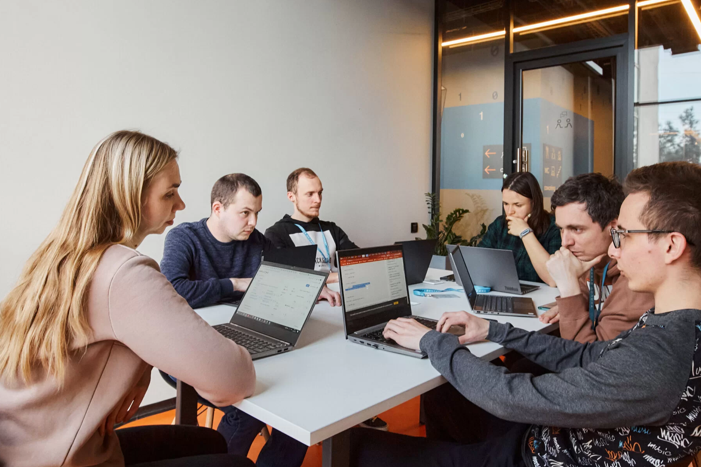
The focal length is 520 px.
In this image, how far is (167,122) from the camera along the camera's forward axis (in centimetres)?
309

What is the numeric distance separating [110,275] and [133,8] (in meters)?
2.42

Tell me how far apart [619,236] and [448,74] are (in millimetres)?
4269

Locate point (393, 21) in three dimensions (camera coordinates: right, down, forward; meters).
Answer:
(0.38, -1.87, 4.74)

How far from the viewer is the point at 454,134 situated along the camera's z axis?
5124mm

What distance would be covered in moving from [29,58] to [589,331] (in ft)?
8.94

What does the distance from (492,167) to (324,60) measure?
5.97 ft

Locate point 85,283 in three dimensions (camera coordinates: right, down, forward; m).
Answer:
(-0.52, 0.10, 1.04)

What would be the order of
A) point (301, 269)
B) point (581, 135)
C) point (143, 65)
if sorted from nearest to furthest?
point (301, 269) → point (143, 65) → point (581, 135)

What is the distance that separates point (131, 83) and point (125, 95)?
81 millimetres

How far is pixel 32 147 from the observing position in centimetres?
258

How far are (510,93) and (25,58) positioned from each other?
11.9 feet

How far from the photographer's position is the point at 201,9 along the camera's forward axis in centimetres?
329

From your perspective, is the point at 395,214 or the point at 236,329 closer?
the point at 236,329

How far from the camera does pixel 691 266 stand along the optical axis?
108 centimetres

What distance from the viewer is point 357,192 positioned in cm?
442

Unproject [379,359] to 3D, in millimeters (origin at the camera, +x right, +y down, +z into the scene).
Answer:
(81, 354, 1439)

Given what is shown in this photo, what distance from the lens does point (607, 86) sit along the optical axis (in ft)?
13.4

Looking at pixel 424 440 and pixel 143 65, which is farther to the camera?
pixel 143 65

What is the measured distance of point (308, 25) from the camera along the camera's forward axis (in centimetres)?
397

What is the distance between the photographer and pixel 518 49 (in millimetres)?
4618

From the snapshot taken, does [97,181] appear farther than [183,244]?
No

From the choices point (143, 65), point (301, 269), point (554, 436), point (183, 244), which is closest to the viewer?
point (554, 436)
